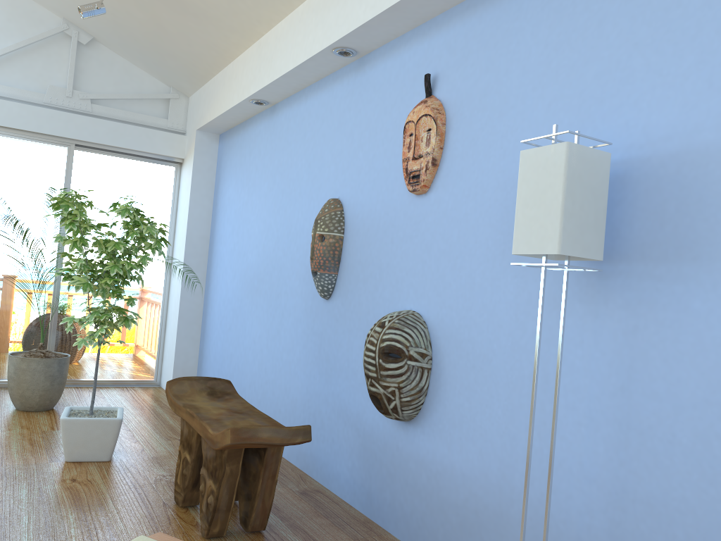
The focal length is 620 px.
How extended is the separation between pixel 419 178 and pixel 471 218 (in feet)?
1.20

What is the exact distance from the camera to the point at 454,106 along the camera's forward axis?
2.50m

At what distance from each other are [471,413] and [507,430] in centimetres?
19

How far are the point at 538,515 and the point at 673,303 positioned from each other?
0.79 meters

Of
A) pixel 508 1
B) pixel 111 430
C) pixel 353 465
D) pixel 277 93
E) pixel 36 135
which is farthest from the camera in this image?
pixel 36 135

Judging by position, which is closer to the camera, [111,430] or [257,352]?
[111,430]

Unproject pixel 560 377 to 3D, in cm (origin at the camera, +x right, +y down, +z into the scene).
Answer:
(57, 31, 178)

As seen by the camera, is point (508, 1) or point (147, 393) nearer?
point (508, 1)

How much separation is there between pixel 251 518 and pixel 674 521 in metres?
1.54

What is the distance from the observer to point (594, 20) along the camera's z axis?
6.33ft

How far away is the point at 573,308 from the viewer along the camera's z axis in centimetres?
190

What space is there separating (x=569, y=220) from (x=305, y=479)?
216 cm

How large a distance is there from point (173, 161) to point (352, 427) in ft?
11.3

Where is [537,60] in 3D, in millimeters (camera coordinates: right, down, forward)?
(603, -713, 2126)

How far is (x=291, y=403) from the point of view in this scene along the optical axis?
358 centimetres

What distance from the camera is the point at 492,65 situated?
7.63 ft

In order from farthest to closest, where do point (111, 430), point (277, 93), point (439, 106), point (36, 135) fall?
point (36, 135) > point (277, 93) > point (111, 430) > point (439, 106)

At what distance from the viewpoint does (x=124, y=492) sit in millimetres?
2820

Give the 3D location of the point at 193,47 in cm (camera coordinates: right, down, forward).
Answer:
(-121, -162, 453)

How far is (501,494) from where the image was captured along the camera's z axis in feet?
6.86

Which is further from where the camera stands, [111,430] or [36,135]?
[36,135]

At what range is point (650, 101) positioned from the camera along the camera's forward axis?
1.73m

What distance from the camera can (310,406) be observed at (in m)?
3.37
